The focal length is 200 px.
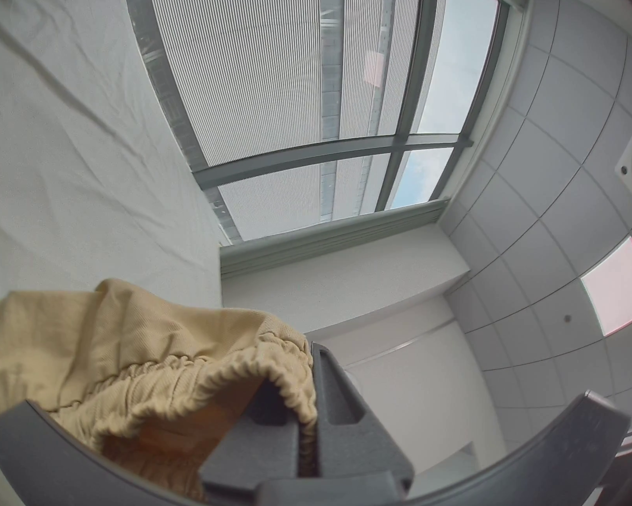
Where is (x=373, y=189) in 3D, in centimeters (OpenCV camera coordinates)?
(55.5, -60.0, 184.8)

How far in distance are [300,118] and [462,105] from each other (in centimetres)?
156.6

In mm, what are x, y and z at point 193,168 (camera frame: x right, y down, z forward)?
(-844, -579, 1179)

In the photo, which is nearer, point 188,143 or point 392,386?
point 188,143

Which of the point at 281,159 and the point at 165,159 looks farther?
the point at 281,159

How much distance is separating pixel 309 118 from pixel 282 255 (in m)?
1.253

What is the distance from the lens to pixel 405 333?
8.060ft

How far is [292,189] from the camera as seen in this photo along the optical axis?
1.539 meters

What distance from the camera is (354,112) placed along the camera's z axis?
4.042ft

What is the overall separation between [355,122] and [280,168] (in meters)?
0.655

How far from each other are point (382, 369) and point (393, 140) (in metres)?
2.475

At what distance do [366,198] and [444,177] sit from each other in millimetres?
1038

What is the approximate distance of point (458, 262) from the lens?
7.313ft

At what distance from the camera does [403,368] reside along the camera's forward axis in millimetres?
2250

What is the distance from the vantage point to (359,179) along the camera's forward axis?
1.679 m

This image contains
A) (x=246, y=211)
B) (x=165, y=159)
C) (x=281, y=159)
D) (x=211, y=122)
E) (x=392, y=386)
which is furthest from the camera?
(x=392, y=386)

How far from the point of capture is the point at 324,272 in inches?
82.80

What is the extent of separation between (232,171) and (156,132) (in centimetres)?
59.4

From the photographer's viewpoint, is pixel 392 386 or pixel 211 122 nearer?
pixel 211 122

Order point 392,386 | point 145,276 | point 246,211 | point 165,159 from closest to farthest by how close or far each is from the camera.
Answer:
point 145,276 < point 165,159 < point 246,211 < point 392,386

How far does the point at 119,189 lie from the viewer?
0.418 metres

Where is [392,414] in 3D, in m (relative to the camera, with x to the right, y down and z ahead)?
(0.942, 1.934, 1.984)

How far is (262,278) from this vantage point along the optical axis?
2.037 metres
